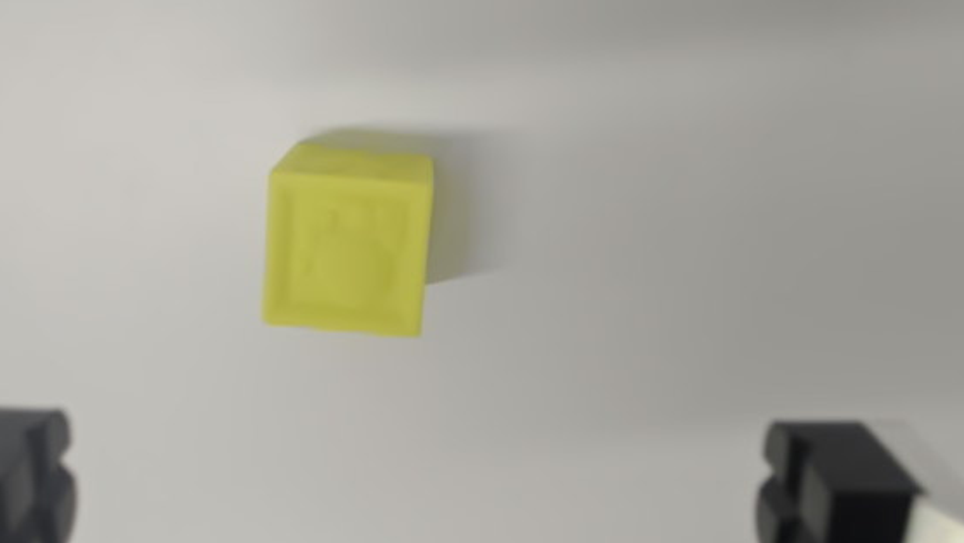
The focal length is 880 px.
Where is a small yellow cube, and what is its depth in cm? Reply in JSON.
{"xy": [347, 210], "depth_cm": 29.3}
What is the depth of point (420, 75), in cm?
32.8
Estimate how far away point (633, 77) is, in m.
0.327
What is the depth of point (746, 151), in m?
0.333
